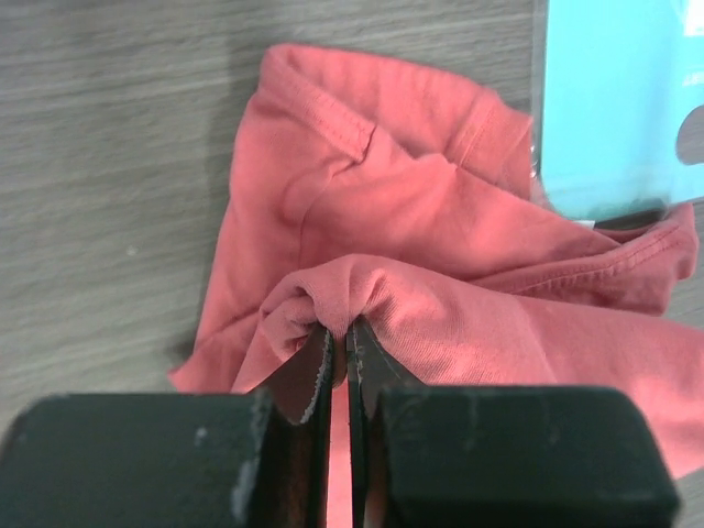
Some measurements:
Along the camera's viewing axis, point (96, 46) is 14 cm out.
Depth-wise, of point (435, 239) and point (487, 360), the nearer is point (487, 360).
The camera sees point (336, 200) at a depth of 17 cm.
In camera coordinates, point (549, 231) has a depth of 20 cm.
